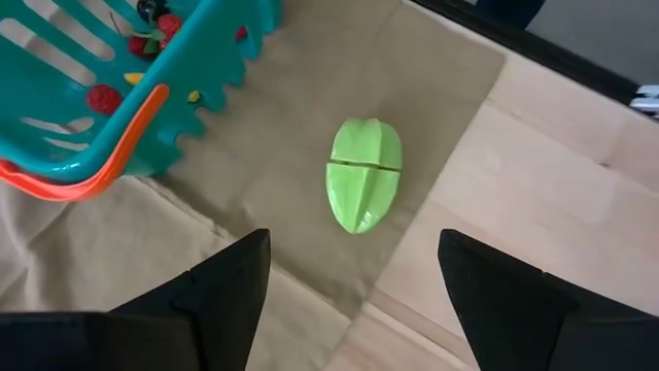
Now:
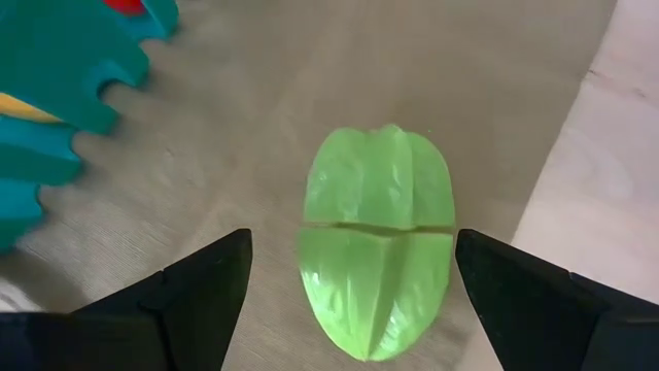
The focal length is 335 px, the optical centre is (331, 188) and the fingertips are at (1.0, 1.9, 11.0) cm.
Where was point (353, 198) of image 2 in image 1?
[353, 151]
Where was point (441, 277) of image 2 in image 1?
[391, 193]
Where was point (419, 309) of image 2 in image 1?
[379, 207]
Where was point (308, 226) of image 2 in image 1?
[330, 163]
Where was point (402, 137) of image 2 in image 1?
[378, 125]
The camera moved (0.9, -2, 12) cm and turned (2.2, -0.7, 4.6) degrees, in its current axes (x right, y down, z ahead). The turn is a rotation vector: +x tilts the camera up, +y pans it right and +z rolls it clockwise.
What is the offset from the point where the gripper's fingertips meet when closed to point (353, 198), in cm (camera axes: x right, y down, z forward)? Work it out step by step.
Match in image 1: (353, 151)
Lens distortion: small
With the camera's turn undone = (353, 151) rotated by (-2.2, 0.7, -4.6) degrees = (355, 162)
Shift in y = 162 - 198 = -36 px
Pixels from centre = 162 - 188 = -26 px
Depth = (focal length · move down - pixels from centre · move ahead) / shift = (335 · (-2) - (-26) · 12) / (-36) = (-670 - (-312)) / (-36) = -358 / (-36) = 9.9 cm
Right of the camera = (x - centre x) · depth / focal length = (353 - 331) · 9.9 / 335 = 0.7 cm
Down from the camera = (y - centre y) · depth / focal length = (198 - 188) · 9.9 / 335 = 0.3 cm
From the fingertips = (right, down, depth) - fingertips = (0.7, 0.3, 9.9) - (1.0, 1.9, 11.0) = (-0.3, -1.6, -1.1) cm
Between the fingers? no
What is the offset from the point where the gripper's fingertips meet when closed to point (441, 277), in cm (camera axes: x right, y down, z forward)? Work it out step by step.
Match in image 1: (391, 193)
Lens distortion: small
With the camera's turn undone = (391, 193) rotated by (-2.2, 0.7, -4.6) degrees = (396, 201)
Shift in y = 201 - 277 = -76 px
Pixels from centre = 201 - 188 = 13 px
Depth = (focal length · move down - pixels from centre · move ahead) / shift = (335 · (-2) - 13 · 12) / (-76) = (-670 - 156) / (-76) = -826 / (-76) = 10.9 cm
Right of the camera = (x - centre x) · depth / focal length = (441 - 331) · 10.9 / 335 = 3.6 cm
Down from the camera = (y - centre y) · depth / focal length = (277 - 188) · 10.9 / 335 = 2.9 cm
From the fingertips = (right, down, depth) - fingertips = (3.6, 2.9, 10.9) - (1.0, 1.9, 11.0) = (2.6, 1.0, -0.1) cm
Between the fingers? maybe
